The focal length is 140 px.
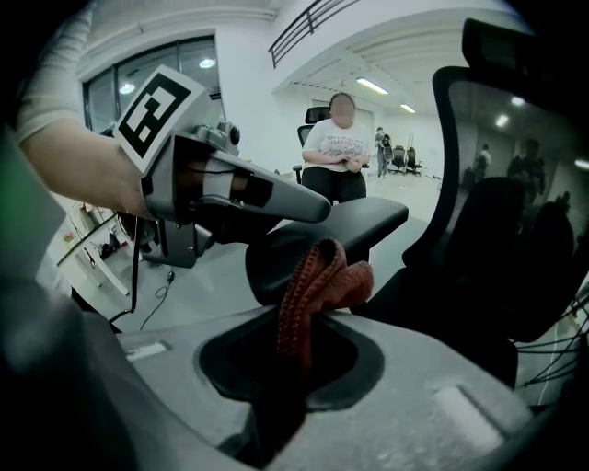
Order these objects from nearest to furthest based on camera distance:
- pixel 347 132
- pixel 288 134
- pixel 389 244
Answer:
pixel 347 132 → pixel 389 244 → pixel 288 134

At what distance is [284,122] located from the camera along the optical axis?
2962 mm

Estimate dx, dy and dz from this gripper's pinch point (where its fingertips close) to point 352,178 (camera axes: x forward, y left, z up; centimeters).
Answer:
(89.0, -43.1, 50.7)

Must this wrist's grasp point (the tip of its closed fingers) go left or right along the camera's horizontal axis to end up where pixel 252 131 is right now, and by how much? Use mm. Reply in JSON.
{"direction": "left", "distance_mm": 1048}

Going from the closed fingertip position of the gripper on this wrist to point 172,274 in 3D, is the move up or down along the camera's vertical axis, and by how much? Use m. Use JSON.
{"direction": "down", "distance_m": 0.317}

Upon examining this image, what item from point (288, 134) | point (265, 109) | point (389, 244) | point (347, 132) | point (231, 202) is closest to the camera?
point (231, 202)

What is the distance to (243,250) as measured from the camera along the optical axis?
1.29m

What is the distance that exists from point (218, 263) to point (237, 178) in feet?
4.30

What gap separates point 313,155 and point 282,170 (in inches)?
112.32

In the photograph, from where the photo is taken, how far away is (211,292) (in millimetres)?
909

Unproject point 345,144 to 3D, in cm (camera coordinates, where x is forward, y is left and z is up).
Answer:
(92.0, -36.6, 69.8)

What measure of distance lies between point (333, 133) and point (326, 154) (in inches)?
6.78

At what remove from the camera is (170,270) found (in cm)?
112.3

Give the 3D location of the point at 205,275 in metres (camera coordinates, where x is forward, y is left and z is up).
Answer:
(1.058, 0.796, -0.340)

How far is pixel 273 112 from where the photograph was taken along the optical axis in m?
2.71

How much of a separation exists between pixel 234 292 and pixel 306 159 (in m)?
1.16

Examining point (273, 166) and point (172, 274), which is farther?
point (273, 166)

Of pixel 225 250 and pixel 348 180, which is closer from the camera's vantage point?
pixel 348 180

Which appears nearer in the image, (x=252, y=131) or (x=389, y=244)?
(x=389, y=244)

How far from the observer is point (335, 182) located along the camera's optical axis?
40.55 inches

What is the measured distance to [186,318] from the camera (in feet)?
2.38

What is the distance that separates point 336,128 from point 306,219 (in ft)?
3.86

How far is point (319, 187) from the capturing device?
1017mm

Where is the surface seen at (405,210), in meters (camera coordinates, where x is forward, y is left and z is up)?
(0.170, -0.156, 0.038)

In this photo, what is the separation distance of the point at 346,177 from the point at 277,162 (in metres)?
2.95

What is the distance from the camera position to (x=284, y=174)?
364.0cm

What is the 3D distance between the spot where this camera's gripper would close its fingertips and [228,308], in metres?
0.93
